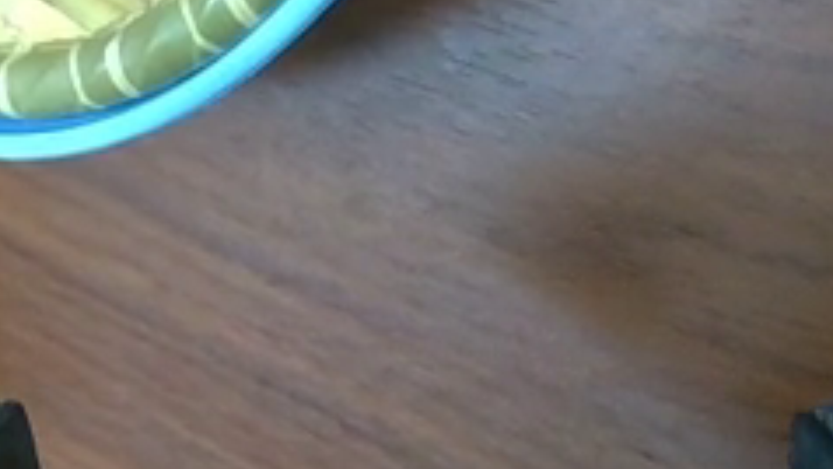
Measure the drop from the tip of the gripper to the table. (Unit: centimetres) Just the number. 3.7
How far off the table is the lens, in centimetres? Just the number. 14.6
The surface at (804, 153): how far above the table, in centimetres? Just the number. 0.0
